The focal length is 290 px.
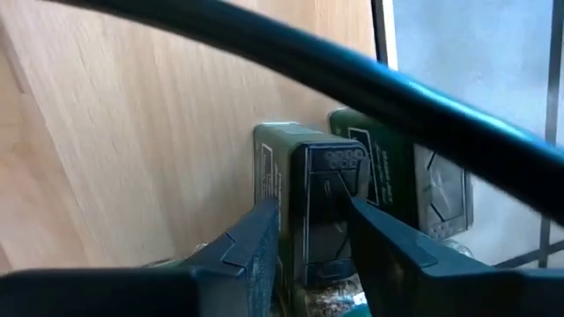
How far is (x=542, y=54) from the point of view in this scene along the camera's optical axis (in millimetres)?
1279

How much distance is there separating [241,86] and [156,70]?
4.7 centimetres

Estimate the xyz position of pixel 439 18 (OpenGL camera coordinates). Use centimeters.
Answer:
(60.7, 55.8, -111.6)

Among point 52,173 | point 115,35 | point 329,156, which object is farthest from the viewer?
point 52,173

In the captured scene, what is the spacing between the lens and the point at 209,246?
68mm

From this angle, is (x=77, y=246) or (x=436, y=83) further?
(x=436, y=83)

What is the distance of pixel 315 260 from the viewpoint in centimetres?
11.0

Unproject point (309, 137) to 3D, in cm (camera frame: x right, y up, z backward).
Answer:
(1.0, 0.9, -11.4)

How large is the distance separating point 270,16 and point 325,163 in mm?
105

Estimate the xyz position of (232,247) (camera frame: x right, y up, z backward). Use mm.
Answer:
(-12, -20, -66)

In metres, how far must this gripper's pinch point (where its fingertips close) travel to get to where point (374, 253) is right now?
0.034

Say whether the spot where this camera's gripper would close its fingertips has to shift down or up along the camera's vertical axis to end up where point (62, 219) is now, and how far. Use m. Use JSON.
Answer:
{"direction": "down", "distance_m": 0.023}

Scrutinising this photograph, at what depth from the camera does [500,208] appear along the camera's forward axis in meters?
1.442

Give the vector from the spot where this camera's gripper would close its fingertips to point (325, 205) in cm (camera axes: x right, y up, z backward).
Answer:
(0.5, 0.1, 0.2)

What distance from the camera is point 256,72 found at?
0.169 metres

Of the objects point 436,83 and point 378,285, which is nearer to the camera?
point 378,285

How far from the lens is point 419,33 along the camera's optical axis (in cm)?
111.0

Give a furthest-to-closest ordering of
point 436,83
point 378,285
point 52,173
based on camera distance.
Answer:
point 436,83
point 52,173
point 378,285

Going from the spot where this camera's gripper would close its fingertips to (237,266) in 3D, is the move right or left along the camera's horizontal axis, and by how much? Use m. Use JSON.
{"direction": "left", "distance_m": 0.020}

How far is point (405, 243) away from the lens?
0.068 m

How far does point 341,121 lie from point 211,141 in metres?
0.078

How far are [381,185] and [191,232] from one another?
117mm

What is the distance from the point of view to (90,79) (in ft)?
0.483

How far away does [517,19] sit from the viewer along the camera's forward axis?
1205 mm

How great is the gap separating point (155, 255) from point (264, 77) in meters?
0.128

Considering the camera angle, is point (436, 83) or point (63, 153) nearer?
point (63, 153)

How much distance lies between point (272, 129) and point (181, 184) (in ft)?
0.220
